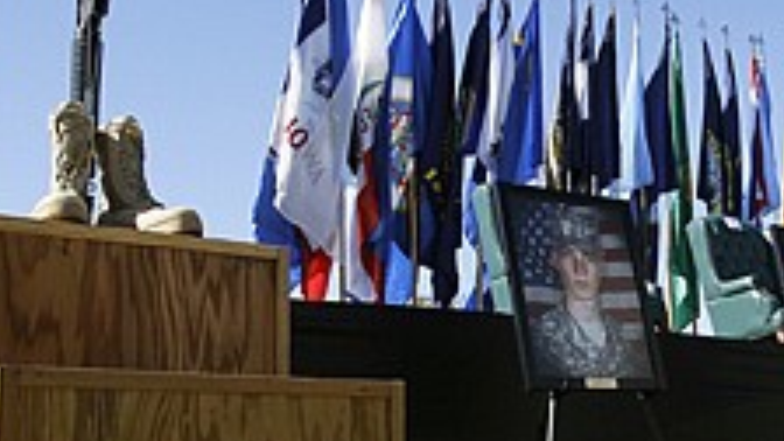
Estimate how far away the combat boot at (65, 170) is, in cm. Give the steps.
Edge pixels: (79, 103), (52, 220)
Real size ≈ 34.3 cm
Size in the image = √((79 - 52)² + (220 - 103)²) = 120 px
Focal length ≈ 1380 px
Distance = focal length × real size / size in the image = 1380 × 34.3 / 120 = 394.4 cm
